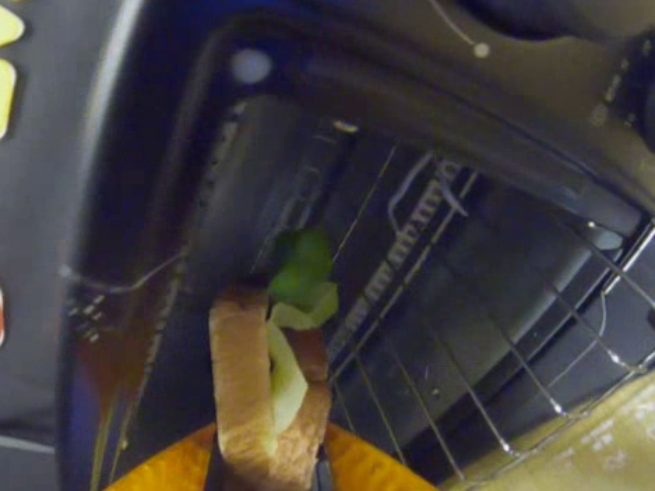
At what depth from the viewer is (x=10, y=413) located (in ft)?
2.01

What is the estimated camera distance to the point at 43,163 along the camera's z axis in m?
0.45

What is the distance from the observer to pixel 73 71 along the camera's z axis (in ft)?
1.34

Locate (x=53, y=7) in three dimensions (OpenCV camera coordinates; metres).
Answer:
(-0.293, -0.311, 0.362)

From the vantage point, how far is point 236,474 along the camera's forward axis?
107 millimetres

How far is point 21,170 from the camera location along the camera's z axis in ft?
1.46

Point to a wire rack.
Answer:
(478, 322)

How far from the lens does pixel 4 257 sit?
0.49m

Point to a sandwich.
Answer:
(268, 392)

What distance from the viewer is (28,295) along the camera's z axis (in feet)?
1.71

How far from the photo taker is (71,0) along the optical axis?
0.36m

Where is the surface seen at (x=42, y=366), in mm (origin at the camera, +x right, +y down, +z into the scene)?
(-444, 223, 583)
